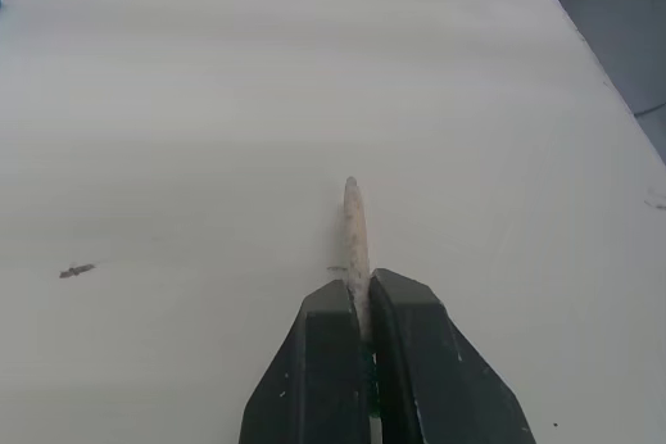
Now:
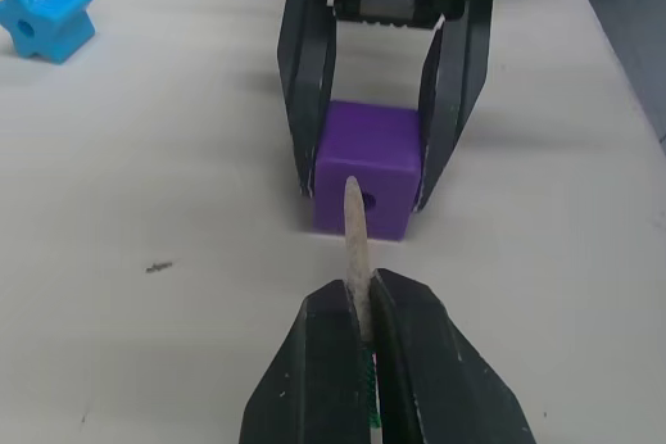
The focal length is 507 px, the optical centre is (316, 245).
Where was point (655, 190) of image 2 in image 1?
[639, 168]
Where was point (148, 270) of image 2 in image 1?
[63, 274]
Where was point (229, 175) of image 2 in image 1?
[164, 161]
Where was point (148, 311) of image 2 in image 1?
[63, 328]
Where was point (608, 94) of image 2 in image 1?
[578, 70]
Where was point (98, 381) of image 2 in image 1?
out of view
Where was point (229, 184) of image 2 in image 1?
[165, 171]
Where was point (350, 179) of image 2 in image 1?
moved
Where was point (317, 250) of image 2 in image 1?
[274, 245]
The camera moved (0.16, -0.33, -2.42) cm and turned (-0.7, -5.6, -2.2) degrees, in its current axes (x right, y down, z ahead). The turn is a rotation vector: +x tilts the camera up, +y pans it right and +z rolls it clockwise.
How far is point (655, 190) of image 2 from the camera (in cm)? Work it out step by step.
In image 1: (639, 168)
Lens distortion: small
Without the rotation = (639, 168) rotated by (0.7, 5.6, 2.2) degrees = (717, 170)
Shift in x = 717 - 655 = 62 px
Pixels from centre = 717 - 316 = 401 px
Depth = (focal length × move right - pixels from centre × move ahead) / shift = (507 × 0.16 - 401 × (-2.42)) / 62 = (81.12 - (-970.42)) / 62 = 1051.54 / 62 = 17.0 cm
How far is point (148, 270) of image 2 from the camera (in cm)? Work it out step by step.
In image 1: (63, 274)
Lens distortion: small
Without the rotation = (63, 274) rotated by (0.7, 5.6, 2.2) degrees = (122, 258)
Shift in x = 122 - 148 = -26 px
Pixels from centre = 122 - 316 = -194 px
Depth = (focal length × move right - pixels from centre × move ahead) / shift = (507 × 0.16 - (-194) × (-2.42)) / (-26) = (81.12 - 469.48) / (-26) = -388.36 / (-26) = 14.9 cm
